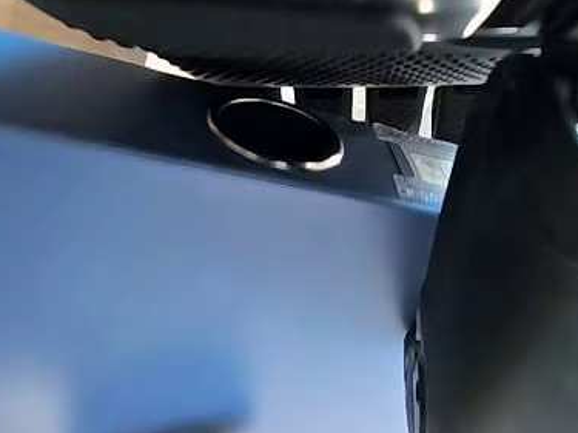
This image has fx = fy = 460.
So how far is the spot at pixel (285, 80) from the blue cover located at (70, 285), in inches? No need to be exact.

approx. 3 inches

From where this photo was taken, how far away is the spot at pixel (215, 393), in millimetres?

approx. 131 millimetres

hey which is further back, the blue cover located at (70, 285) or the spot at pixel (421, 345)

the blue cover located at (70, 285)

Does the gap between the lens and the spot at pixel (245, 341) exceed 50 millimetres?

yes

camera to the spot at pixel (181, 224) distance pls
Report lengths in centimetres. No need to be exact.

approx. 10 centimetres

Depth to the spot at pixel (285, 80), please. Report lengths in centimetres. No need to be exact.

approx. 8 centimetres

